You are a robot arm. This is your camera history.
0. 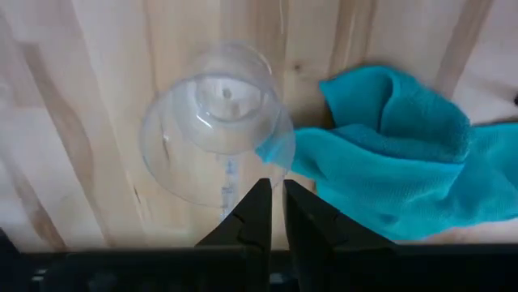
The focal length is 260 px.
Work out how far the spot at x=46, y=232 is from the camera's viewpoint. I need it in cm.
27.4

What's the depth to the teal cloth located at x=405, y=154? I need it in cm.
17.8

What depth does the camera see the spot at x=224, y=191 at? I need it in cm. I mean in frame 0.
24.7

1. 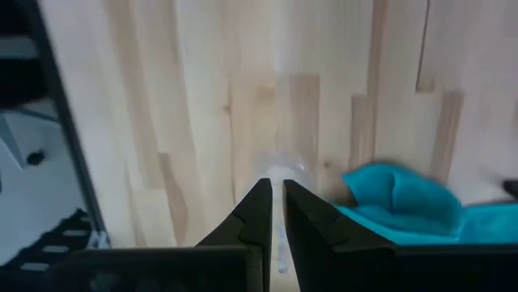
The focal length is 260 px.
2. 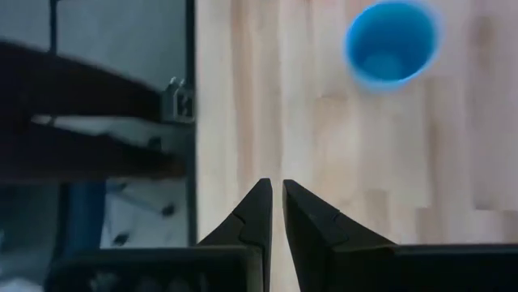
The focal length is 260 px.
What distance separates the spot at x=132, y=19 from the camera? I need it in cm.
146.0

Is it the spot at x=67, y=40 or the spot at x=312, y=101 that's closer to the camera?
spot at x=312, y=101

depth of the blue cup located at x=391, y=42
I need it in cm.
30.6

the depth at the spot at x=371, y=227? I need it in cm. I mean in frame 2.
33.2

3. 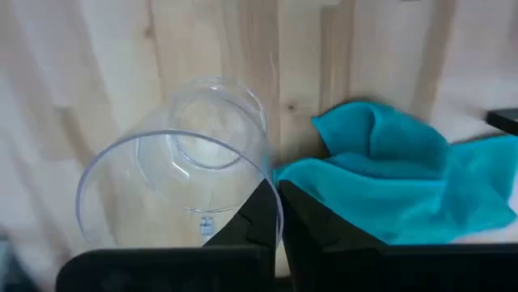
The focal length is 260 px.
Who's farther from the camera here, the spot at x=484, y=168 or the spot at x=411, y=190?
spot at x=484, y=168

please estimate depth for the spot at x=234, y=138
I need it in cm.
21.9

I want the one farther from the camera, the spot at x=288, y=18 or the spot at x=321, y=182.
spot at x=321, y=182

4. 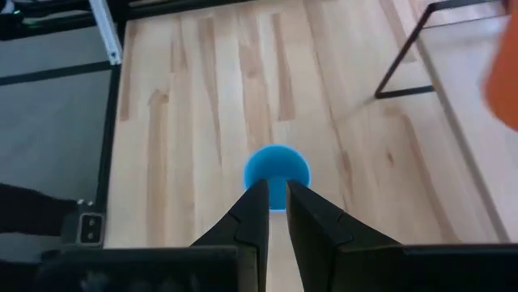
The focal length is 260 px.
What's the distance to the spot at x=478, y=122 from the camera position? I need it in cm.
25.6

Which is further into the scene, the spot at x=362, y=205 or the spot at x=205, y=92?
spot at x=205, y=92

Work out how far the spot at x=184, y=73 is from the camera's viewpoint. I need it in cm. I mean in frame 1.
26.7

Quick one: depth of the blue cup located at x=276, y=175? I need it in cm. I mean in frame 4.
40.4

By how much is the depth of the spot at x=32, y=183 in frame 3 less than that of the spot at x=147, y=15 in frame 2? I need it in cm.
119.2

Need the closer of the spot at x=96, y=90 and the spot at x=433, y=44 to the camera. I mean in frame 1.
spot at x=433, y=44

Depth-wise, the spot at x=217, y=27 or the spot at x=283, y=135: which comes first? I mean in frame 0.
spot at x=217, y=27

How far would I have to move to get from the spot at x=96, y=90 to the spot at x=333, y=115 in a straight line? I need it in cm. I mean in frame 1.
25.3

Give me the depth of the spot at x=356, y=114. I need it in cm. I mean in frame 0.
20.0

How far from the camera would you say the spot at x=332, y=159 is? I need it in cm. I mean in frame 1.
27.8

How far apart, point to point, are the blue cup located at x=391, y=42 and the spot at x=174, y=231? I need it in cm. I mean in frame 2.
133.2

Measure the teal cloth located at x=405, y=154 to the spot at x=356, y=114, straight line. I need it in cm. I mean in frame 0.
4.4

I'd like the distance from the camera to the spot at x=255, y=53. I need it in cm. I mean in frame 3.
19.8

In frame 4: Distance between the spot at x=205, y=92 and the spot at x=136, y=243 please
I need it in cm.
26.8

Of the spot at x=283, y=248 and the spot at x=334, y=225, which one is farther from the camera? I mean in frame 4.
spot at x=283, y=248

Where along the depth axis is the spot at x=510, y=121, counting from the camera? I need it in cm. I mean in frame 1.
24.3

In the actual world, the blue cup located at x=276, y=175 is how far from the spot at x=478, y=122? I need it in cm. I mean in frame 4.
24.9

